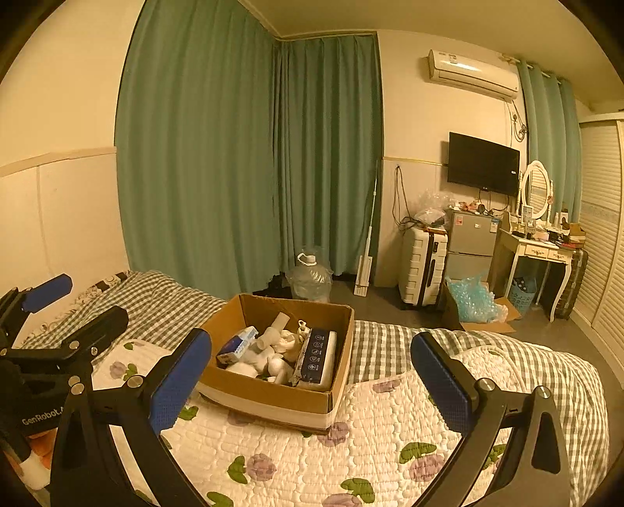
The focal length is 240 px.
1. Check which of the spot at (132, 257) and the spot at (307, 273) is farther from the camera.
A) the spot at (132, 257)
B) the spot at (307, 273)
B
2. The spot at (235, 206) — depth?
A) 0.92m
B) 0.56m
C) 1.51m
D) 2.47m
C
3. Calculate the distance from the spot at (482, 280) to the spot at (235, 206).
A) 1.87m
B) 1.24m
A
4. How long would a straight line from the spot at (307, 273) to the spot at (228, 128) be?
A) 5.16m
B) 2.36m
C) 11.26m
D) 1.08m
D
